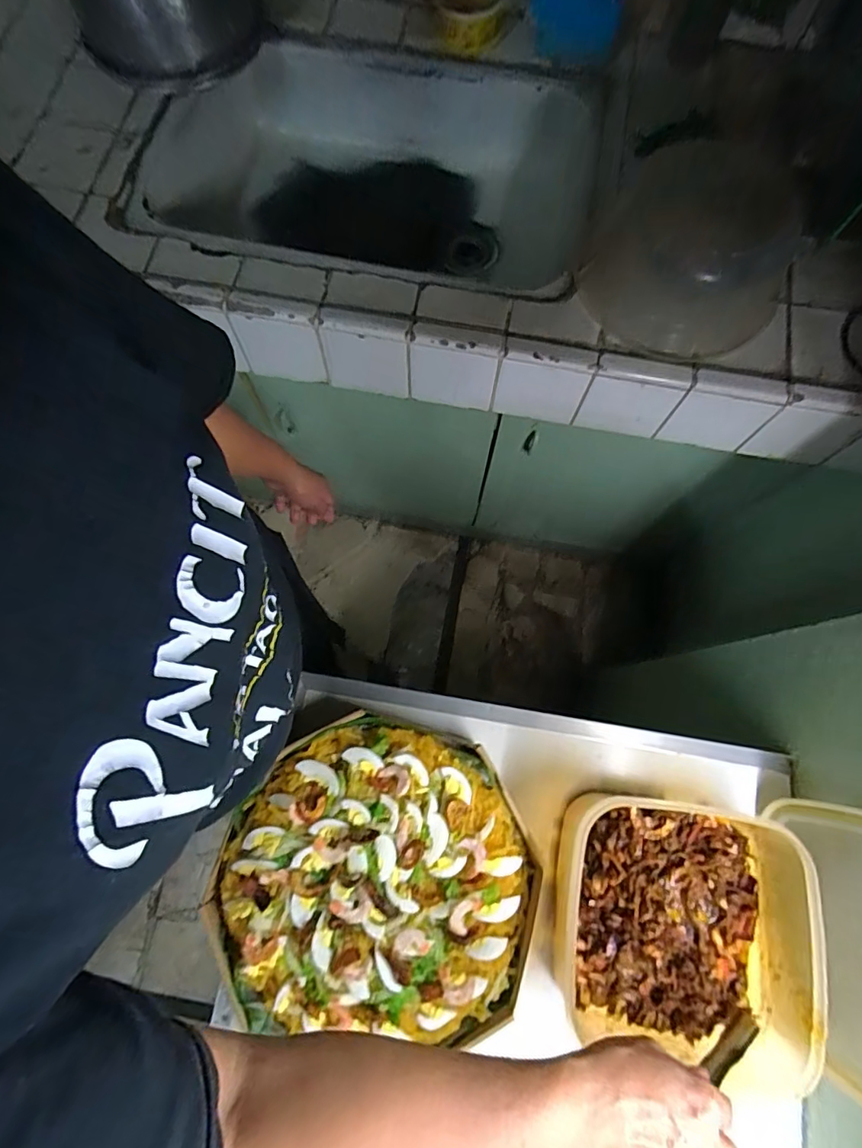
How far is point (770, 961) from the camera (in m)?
0.44
